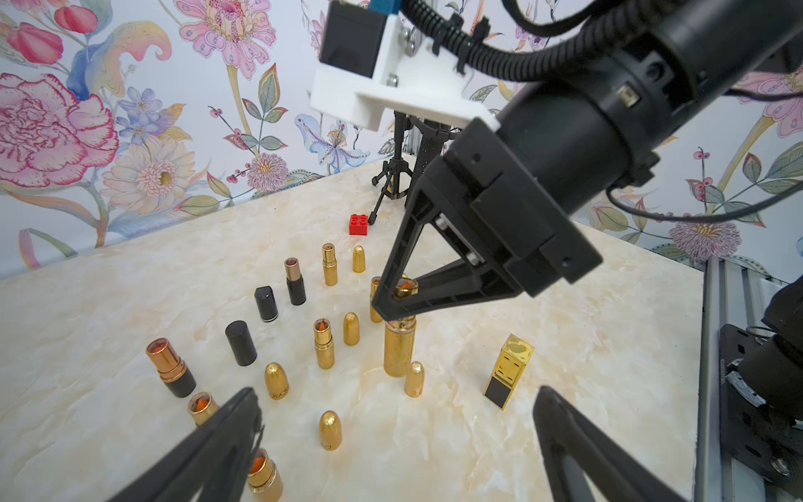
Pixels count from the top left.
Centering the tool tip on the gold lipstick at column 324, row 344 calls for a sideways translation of 3.0 in left.
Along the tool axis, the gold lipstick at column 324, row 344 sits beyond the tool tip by 6.0 in.
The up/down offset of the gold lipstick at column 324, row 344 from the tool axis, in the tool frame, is 5.1 in down.
